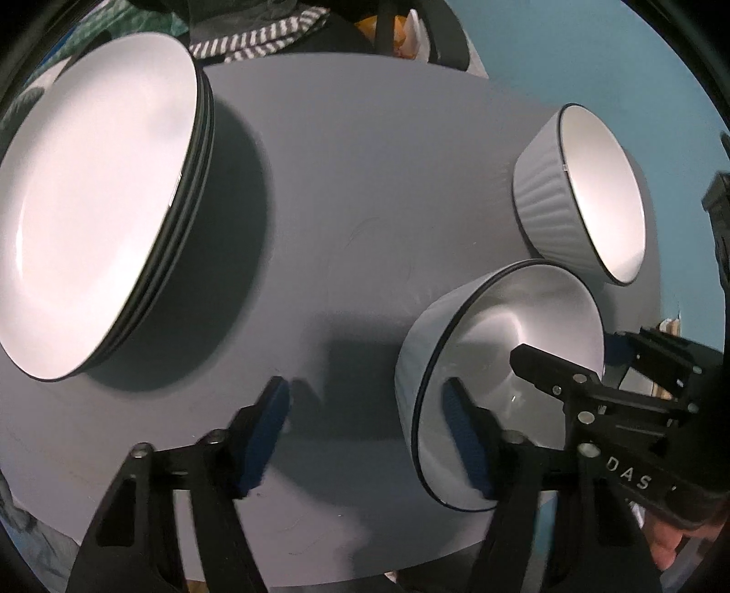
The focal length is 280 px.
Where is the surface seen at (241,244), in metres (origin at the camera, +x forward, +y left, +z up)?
(0.116, 0.054, 0.028)

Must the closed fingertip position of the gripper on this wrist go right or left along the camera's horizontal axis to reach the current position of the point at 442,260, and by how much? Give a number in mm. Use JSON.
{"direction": "right", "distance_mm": 41}

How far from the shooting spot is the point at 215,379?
11.6 centimetres

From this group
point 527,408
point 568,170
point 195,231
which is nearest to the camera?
point 568,170

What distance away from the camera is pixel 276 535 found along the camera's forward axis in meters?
0.13

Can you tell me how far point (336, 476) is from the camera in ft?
0.43

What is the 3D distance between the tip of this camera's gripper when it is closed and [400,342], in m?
0.03

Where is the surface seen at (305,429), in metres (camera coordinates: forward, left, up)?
(0.127, 0.027, -0.061)

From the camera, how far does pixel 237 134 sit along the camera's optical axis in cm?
11.0

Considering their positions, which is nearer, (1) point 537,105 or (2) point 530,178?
(2) point 530,178

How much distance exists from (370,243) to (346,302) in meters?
0.03

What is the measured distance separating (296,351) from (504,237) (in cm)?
12.9

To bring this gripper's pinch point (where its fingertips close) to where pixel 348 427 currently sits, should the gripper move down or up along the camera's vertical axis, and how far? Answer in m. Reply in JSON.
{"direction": "down", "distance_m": 0.026}

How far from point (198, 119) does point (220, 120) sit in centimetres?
5.6

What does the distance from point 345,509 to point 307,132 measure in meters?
0.21

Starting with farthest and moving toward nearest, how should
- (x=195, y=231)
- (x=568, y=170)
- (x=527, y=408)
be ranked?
(x=527, y=408) > (x=195, y=231) > (x=568, y=170)

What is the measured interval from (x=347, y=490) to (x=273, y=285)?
0.12 meters

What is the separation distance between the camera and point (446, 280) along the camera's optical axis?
5.37 inches

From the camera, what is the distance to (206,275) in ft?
0.37

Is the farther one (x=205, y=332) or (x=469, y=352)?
(x=469, y=352)

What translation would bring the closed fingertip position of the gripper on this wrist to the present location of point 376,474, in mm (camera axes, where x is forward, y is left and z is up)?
(5, -9, -59)

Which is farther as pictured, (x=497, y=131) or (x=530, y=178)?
(x=497, y=131)

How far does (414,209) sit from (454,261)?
0.03 m

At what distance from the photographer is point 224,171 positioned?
0.11 metres

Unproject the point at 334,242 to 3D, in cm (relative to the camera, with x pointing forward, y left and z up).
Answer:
(12.4, 1.2, 2.9)

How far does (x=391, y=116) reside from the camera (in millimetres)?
125

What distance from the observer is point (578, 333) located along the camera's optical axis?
0.10 metres
